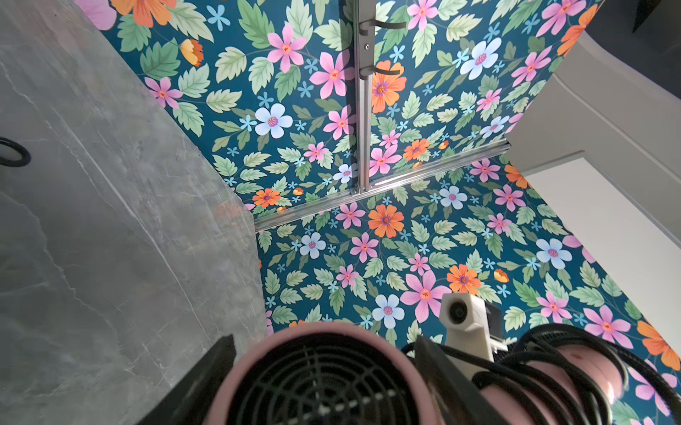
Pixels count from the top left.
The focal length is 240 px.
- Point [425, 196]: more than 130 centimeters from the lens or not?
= nope
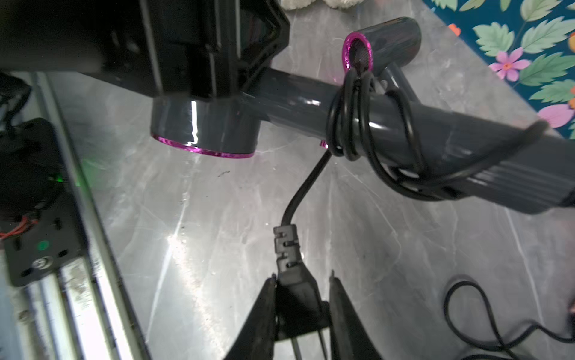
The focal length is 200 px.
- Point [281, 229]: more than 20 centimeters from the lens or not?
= nope
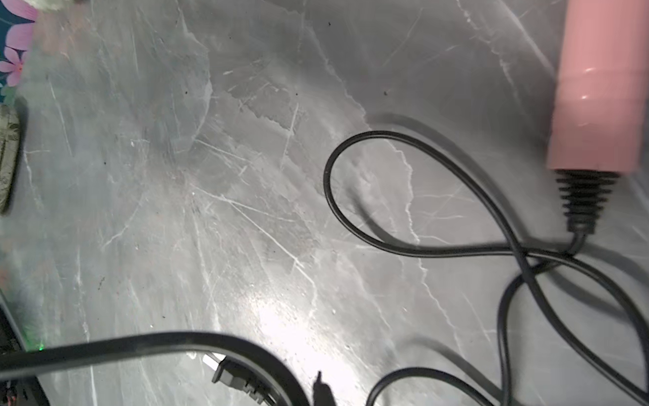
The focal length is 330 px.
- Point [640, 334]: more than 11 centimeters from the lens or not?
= yep
